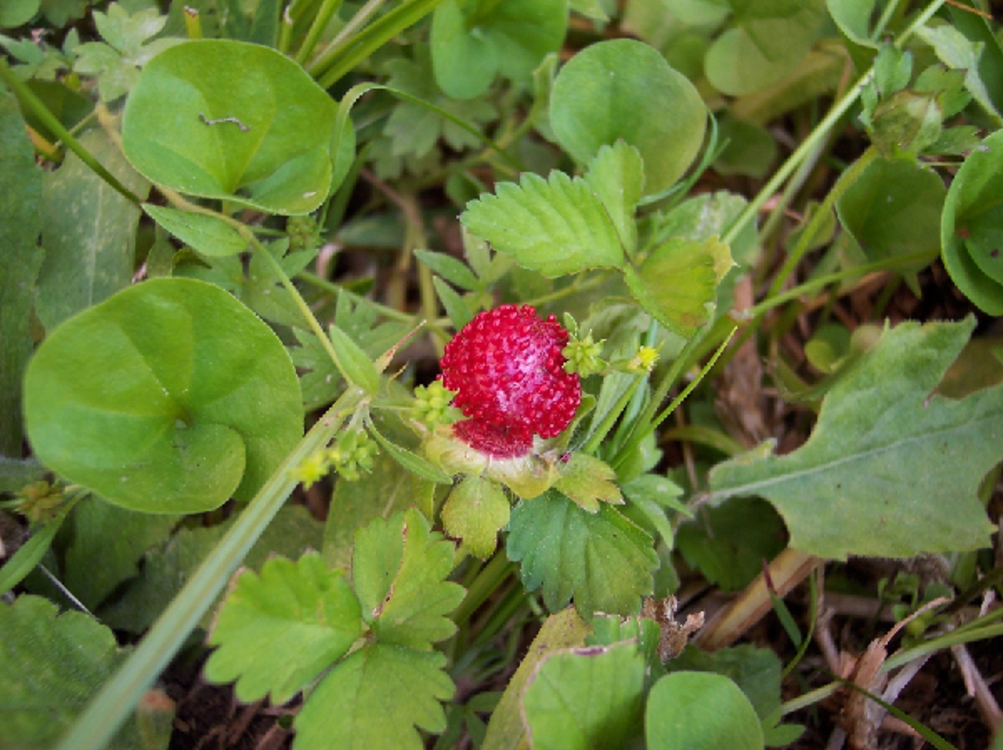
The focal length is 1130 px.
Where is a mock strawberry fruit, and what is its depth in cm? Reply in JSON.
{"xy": [510, 380], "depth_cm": 9.6}
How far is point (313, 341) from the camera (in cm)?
10.6
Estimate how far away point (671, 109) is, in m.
0.114
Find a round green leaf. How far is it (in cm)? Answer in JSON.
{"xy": [162, 400], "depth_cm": 9.6}
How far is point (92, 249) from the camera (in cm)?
10.8
